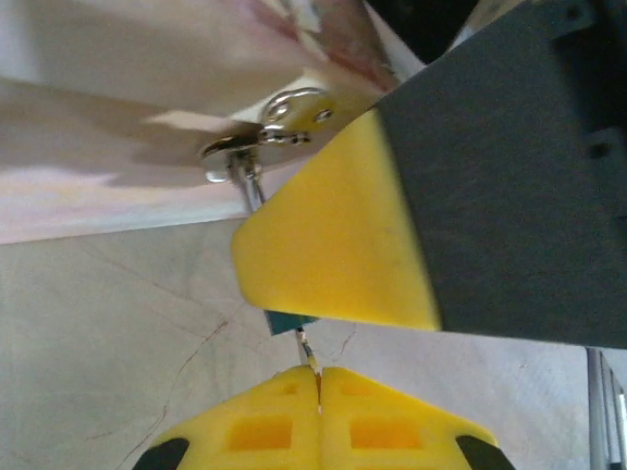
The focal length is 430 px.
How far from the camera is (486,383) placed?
0.940 ft

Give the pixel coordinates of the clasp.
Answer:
[285, 120]

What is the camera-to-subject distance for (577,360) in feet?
1.594

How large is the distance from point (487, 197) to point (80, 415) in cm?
10.9

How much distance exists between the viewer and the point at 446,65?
0.063 m

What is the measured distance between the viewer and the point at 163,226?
5.89 inches

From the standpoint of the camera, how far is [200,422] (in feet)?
0.225

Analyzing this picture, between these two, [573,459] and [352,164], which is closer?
[352,164]

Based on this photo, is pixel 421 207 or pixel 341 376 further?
pixel 341 376

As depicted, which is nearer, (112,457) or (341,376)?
(341,376)

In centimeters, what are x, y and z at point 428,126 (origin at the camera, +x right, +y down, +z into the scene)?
(1.7, -1.6, 6.3)

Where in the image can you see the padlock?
(289,321)

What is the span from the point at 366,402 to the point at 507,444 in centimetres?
25.5

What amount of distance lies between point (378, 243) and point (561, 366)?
0.459 m

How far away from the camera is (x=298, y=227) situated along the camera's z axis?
0.073 m

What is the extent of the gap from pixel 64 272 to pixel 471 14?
135mm

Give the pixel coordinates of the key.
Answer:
[307, 350]

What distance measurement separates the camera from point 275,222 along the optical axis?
0.250 ft

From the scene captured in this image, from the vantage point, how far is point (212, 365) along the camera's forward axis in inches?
5.59

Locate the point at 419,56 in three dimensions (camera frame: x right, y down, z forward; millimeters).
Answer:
(35, -59, 140)
